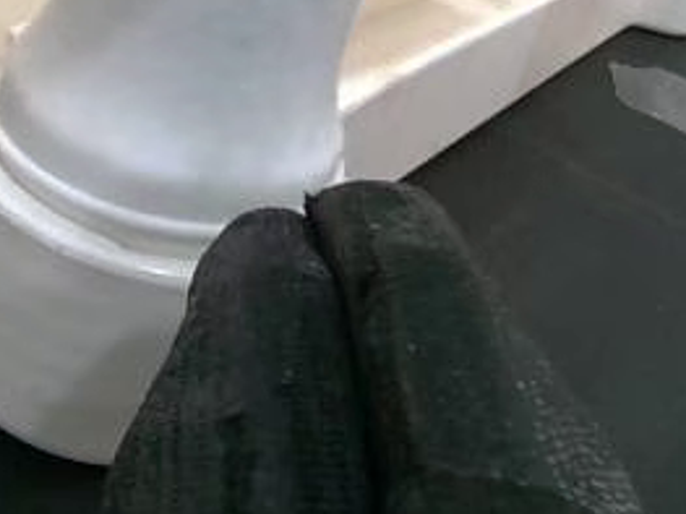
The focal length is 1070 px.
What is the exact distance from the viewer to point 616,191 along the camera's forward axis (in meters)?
0.283

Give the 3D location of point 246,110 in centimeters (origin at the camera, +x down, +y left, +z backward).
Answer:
(-1.6, 1.1, -11.7)

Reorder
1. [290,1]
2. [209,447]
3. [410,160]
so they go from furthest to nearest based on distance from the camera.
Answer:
[410,160], [290,1], [209,447]

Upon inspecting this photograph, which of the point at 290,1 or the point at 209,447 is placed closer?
the point at 209,447

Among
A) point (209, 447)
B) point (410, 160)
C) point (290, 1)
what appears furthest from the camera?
point (410, 160)

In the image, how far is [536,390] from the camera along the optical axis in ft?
0.224

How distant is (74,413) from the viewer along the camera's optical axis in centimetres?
12.9

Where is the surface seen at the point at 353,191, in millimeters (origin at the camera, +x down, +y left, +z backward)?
(-6, -1, -103)

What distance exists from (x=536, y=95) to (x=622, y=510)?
0.263 metres

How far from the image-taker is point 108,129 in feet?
0.378

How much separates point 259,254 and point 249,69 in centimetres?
3.5

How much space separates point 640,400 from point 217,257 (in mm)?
135

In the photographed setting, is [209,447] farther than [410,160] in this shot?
No

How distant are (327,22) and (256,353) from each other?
0.057m

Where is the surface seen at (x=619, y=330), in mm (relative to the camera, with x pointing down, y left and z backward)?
(14, -56, -226)

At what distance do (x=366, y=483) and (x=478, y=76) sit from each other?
180 millimetres

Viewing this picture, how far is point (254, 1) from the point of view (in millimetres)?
109

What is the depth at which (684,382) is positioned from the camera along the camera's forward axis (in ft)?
0.716

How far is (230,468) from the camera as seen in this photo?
0.205ft

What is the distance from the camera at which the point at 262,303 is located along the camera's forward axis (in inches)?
2.91

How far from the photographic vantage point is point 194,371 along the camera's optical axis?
0.069 metres

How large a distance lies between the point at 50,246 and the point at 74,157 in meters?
0.010
